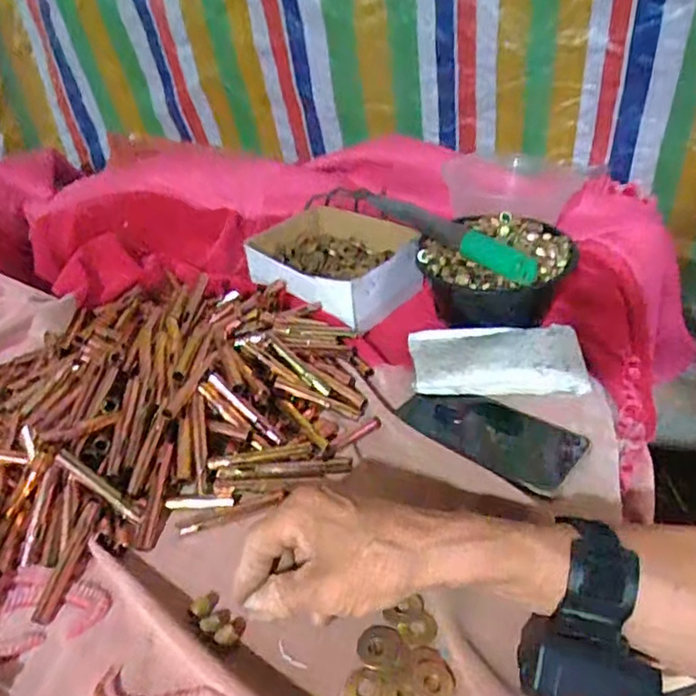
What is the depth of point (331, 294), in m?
0.694
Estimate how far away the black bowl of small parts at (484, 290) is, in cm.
66.2
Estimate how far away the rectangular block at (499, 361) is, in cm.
59.6
